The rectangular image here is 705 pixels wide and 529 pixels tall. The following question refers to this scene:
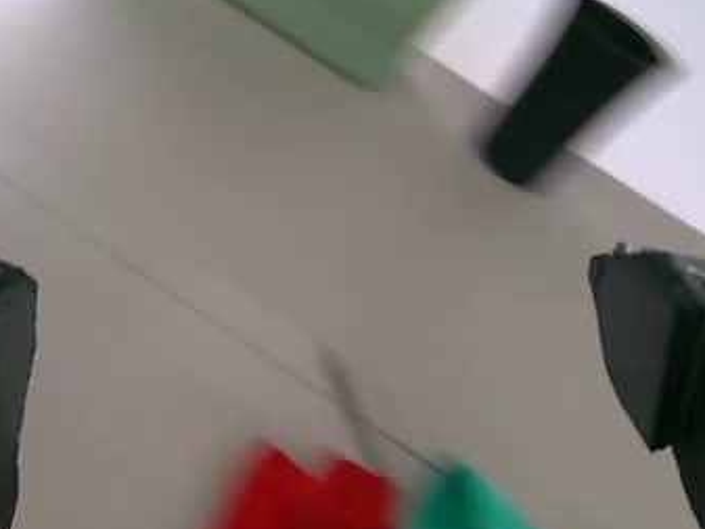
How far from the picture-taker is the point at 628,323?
3.87 inches

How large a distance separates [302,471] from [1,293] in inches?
8.30

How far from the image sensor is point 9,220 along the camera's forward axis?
0.296m

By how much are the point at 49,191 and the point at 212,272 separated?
0.074 m

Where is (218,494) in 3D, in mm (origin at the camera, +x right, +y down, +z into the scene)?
(-44, 74, 268)

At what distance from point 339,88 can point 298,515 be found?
30.1cm

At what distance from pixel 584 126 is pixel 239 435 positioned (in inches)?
12.52

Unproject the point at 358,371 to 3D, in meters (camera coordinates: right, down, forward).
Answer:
(0.002, 0.043, 0.344)

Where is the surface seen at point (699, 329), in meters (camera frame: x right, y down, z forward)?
(0.033, 0.006, 0.085)

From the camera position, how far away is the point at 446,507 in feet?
0.988

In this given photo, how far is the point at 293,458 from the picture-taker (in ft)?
0.972

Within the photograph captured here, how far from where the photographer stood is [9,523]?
0.085 meters

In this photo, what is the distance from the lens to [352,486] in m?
0.292

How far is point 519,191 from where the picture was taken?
1.775 feet

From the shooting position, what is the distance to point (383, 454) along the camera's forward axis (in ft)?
1.051

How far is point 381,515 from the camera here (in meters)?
0.288
